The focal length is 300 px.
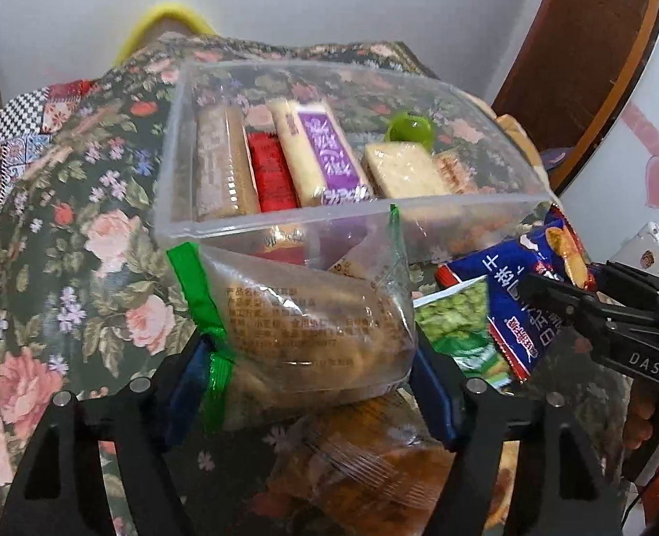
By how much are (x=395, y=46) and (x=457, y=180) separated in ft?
1.538

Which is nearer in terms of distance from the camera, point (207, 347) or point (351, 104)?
point (207, 347)

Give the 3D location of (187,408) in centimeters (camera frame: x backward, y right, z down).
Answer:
(-7.0, -3.9, 4.0)

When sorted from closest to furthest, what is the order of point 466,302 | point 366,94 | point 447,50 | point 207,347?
point 207,347
point 466,302
point 366,94
point 447,50

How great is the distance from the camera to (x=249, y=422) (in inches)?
3.55

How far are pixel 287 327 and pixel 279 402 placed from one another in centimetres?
2.7

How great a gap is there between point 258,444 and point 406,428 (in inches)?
2.89

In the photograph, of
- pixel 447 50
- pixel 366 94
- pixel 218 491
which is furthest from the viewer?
pixel 447 50

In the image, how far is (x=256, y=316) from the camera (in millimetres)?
81

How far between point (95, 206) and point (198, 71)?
0.125 metres

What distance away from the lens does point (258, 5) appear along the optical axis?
84.4cm

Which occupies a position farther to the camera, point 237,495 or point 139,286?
point 139,286

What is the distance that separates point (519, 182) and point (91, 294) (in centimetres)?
32.3

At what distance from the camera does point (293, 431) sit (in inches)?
5.05

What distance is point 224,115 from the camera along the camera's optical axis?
17.0 centimetres

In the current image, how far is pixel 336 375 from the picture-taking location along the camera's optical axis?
0.289 feet

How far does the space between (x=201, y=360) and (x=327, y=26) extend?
4.900ft

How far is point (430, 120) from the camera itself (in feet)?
0.921

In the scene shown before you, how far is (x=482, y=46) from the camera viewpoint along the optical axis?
1.348m

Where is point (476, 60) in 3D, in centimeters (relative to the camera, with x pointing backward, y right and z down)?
(-145.2, 102.7, -135.9)

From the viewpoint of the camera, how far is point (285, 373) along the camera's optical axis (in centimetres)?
8.5

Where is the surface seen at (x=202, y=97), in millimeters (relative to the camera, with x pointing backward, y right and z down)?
(-177, -92, -125)

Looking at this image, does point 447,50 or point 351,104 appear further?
point 447,50
